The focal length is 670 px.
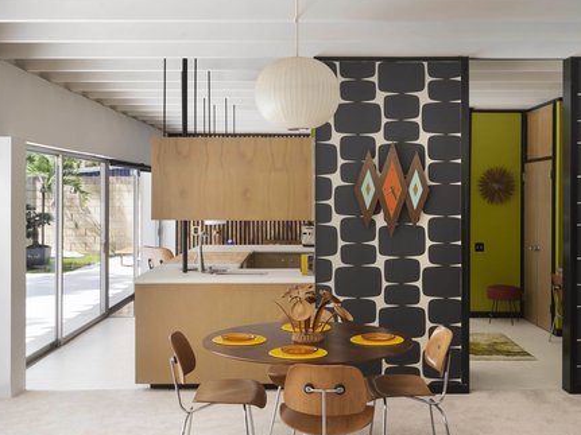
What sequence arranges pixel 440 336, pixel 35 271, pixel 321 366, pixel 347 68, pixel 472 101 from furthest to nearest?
pixel 472 101, pixel 35 271, pixel 347 68, pixel 440 336, pixel 321 366

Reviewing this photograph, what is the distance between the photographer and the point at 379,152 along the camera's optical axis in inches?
226

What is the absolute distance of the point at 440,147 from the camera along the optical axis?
5.75 meters

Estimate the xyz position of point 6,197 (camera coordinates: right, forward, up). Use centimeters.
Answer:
(-235, 550, 17)

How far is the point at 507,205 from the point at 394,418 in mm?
5019

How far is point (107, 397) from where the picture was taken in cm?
551

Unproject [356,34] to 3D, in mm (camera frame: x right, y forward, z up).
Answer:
(505, 5087, 1401)

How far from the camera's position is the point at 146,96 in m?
8.16

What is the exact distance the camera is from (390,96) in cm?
573

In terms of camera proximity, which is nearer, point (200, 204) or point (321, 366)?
point (321, 366)

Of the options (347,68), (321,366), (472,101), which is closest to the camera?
(321,366)

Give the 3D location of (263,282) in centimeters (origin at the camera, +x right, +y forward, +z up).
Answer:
(-23, 581, -56)

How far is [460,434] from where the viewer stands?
469 centimetres

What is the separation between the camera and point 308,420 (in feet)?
11.8

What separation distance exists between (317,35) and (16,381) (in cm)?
378

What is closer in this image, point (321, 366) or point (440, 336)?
point (321, 366)

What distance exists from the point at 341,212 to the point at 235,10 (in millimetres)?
2050

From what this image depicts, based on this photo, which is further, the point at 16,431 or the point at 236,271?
the point at 236,271

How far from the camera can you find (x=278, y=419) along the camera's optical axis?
497 centimetres

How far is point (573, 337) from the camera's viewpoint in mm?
5737

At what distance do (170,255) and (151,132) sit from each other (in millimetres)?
3811

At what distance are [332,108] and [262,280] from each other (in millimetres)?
2342

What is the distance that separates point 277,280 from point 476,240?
4330 mm
